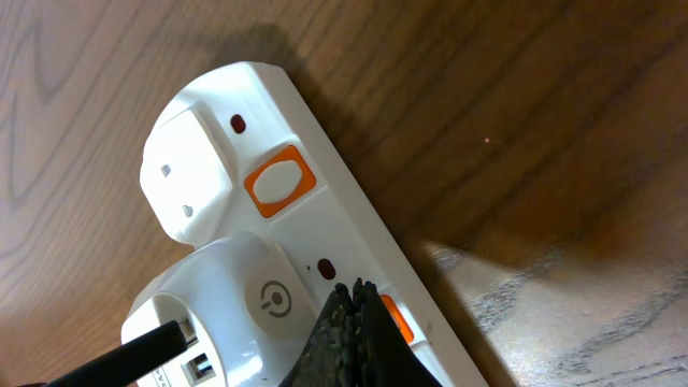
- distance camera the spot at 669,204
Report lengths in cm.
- I'd say 8.2 centimetres.
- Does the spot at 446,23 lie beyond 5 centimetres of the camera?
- yes
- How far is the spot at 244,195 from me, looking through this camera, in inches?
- Its depth is about 4.6 inches.
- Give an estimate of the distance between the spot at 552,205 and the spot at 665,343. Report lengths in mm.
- Around 43 millimetres.
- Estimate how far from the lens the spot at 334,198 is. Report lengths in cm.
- That's 10.9 centimetres.
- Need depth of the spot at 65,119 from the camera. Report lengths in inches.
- Depth: 9.0 inches.
